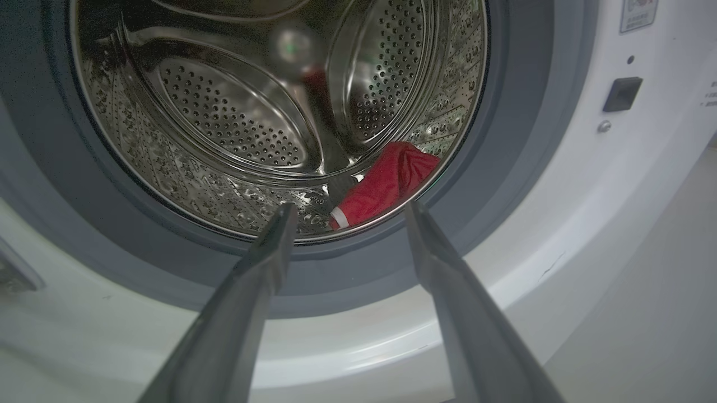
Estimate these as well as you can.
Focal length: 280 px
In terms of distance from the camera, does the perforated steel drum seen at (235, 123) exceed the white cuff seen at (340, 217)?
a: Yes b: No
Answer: a: Yes
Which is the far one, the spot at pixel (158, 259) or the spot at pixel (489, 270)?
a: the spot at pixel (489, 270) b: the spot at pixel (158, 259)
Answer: a: the spot at pixel (489, 270)
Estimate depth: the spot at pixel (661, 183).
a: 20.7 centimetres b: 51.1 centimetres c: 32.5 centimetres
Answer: a: 20.7 centimetres
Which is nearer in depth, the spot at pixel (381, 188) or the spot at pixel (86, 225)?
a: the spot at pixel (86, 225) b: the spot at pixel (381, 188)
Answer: a: the spot at pixel (86, 225)
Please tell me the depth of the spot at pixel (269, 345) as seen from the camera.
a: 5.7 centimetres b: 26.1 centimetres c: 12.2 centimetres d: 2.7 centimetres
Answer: b: 26.1 centimetres
